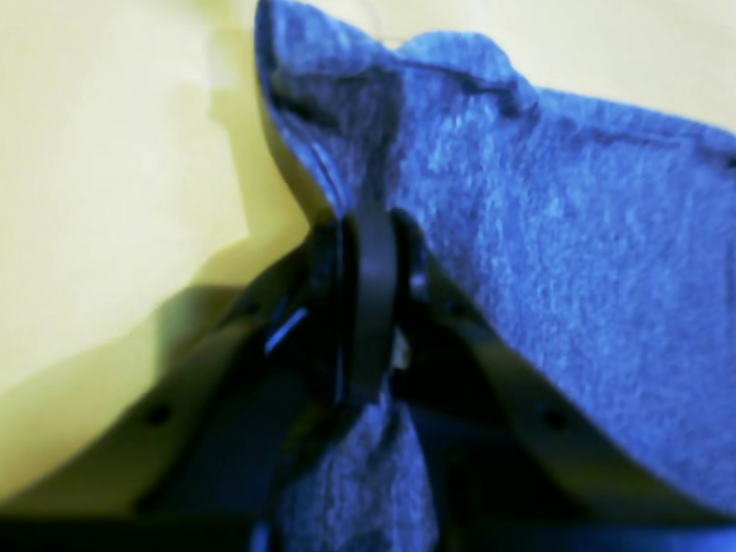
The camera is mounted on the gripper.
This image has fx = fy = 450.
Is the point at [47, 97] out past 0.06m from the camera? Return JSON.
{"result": true}

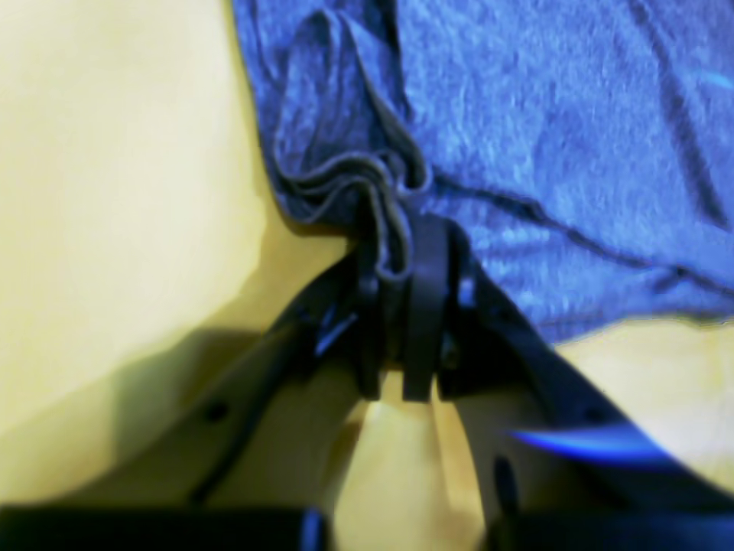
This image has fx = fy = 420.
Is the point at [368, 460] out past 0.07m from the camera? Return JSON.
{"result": true}

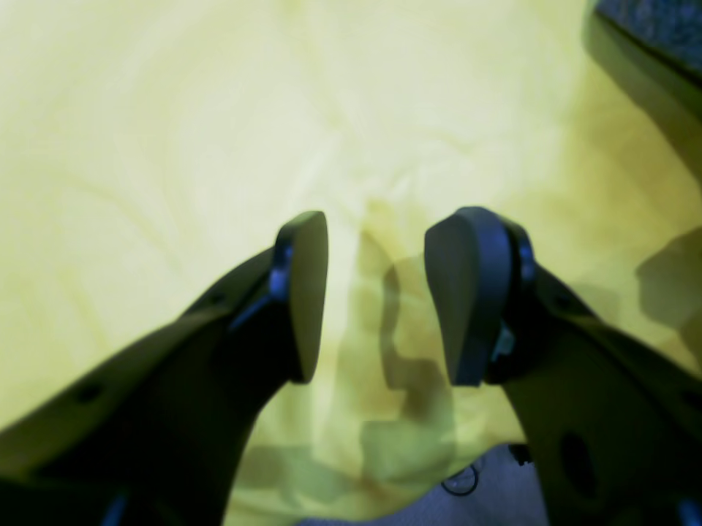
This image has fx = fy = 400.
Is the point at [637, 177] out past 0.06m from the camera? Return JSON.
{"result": true}

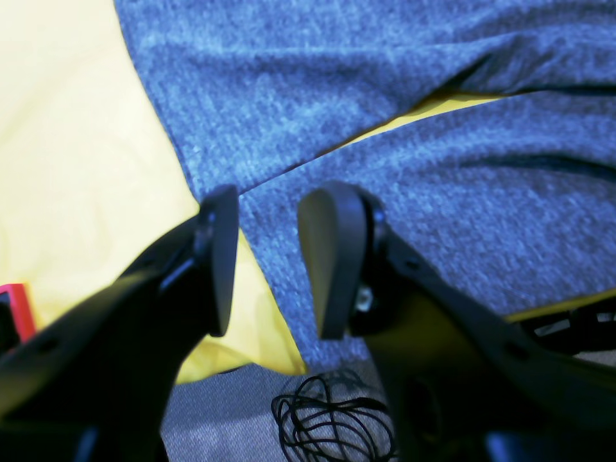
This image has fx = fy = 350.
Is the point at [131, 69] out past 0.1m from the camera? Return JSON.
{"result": true}

